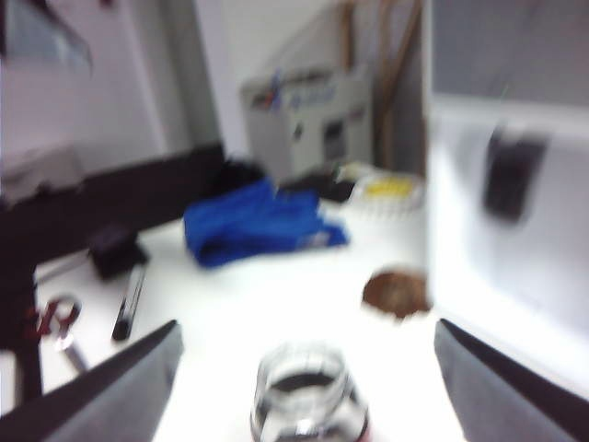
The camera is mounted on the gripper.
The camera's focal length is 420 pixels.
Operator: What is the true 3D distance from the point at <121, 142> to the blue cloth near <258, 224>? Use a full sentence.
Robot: distance from the point at <121, 142> to the blue cloth near <258, 224> is roughly 125.7 inches
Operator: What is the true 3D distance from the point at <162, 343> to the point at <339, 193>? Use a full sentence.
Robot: distance from the point at <162, 343> to the point at <339, 193> is roughly 23.6 inches
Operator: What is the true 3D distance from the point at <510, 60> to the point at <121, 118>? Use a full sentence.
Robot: distance from the point at <510, 60> to the point at <121, 118> is roughly 137.2 inches
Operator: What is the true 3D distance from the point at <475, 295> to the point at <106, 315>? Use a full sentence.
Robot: distance from the point at <475, 295> to the point at <106, 315> is roughly 15.6 inches
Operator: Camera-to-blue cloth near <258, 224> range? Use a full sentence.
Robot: In camera coordinates, the blue cloth near <258, 224> has a depth of 22.3 inches.
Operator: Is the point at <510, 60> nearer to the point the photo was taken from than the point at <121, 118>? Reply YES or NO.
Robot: YES
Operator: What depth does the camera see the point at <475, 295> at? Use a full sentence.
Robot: The z-distance from the camera to the point at <475, 295> is 15.6 inches.
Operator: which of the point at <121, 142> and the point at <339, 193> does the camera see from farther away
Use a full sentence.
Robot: Of the point at <121, 142> and the point at <339, 193>, the one sitting further away is the point at <121, 142>.
